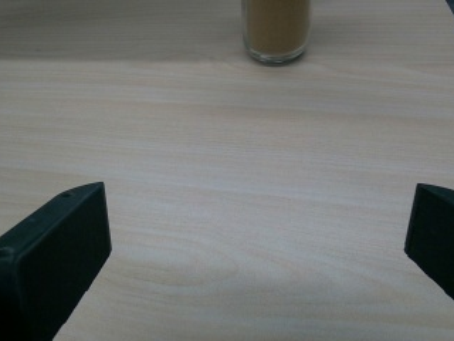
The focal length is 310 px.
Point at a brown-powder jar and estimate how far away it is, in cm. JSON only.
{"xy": [275, 17], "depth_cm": 22.7}
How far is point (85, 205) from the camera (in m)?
0.078
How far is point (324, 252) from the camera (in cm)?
14.9
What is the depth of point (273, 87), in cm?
23.7
